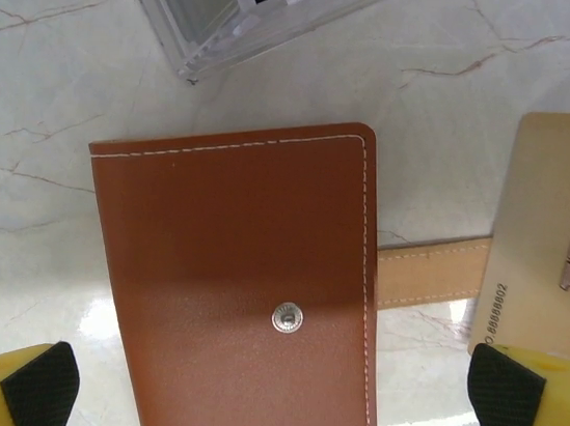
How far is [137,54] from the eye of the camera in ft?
0.35

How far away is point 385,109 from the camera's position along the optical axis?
12.3cm

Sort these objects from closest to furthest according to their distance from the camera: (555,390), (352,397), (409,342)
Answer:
(555,390) → (352,397) → (409,342)

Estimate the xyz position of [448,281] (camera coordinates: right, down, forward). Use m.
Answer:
(0.056, 0.024, 0.142)

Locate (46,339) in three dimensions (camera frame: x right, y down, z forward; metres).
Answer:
(-0.075, 0.040, 0.124)

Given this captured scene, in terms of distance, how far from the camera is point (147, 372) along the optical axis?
0.11m

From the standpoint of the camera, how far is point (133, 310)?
108mm

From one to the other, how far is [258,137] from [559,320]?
0.10m

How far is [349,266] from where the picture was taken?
115 millimetres

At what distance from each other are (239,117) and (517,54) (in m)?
0.09

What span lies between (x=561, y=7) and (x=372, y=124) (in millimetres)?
66

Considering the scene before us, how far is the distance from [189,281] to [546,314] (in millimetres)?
107

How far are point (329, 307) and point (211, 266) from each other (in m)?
0.04

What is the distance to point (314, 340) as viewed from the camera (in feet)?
0.39

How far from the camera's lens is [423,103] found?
0.12 metres

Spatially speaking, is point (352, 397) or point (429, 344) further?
point (429, 344)

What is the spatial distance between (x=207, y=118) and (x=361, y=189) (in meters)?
0.05

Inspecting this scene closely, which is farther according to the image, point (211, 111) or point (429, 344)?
point (429, 344)

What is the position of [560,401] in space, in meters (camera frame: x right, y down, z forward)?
(0.044, 0.030, 0.067)

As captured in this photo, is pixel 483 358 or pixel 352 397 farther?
pixel 352 397

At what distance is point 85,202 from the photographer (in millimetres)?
115

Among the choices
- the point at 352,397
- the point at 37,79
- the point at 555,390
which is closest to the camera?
the point at 555,390

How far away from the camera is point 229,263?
0.358ft
